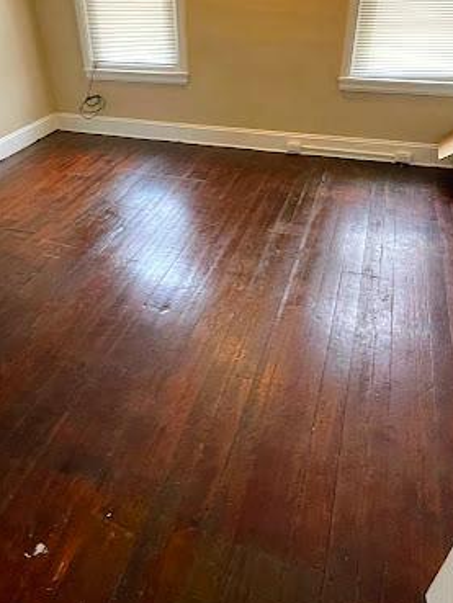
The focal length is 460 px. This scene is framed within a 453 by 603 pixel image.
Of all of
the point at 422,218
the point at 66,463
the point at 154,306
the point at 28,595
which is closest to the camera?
the point at 28,595

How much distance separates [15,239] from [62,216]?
33 cm

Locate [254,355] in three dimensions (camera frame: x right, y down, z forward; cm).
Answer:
(11, 20, 194)

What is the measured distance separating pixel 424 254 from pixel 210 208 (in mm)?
1277

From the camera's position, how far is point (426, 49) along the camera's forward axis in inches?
113

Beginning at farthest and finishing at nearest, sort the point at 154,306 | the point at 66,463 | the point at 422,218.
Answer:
the point at 422,218 → the point at 154,306 → the point at 66,463

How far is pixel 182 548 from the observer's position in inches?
54.1

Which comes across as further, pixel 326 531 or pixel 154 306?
pixel 154 306

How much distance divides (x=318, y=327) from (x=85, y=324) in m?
1.04

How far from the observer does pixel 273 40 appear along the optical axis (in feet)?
10.1

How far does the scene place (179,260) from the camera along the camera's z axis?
2.45 metres

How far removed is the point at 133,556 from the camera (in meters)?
1.36

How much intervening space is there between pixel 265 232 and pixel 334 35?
5.06ft

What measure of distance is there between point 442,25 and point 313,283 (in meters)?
1.98

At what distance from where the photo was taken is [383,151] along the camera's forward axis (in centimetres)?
333

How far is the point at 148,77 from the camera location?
3.48 metres

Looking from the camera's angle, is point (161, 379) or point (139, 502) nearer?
point (139, 502)

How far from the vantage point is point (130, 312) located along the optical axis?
213 cm

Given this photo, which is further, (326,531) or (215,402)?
(215,402)

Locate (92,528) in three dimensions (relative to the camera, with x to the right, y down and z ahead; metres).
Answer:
(-0.39, 0.64, 1.41)

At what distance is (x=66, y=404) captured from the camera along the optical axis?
1.74 meters

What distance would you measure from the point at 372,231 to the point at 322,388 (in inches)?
48.4

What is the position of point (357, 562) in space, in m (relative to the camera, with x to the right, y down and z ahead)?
(0.34, 0.68, 1.36)
